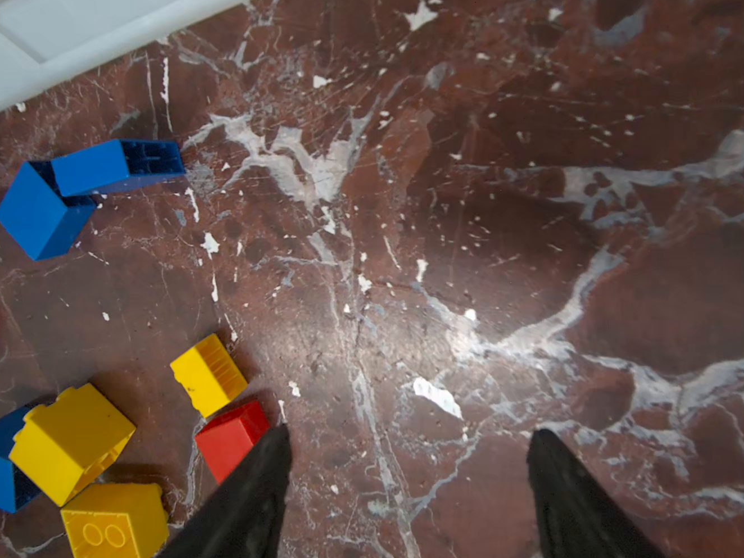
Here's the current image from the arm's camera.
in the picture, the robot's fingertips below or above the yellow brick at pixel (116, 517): above
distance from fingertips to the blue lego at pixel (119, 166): 0.154 m
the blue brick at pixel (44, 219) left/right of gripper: left
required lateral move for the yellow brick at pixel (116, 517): left
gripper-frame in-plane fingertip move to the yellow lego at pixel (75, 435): left by 0.174 m, down by 0.096 m
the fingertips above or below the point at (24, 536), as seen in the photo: above
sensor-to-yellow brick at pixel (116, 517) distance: 0.209 m
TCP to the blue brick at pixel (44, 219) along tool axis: 0.115 m
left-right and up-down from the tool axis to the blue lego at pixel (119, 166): left by 0.117 m, up by 0.038 m
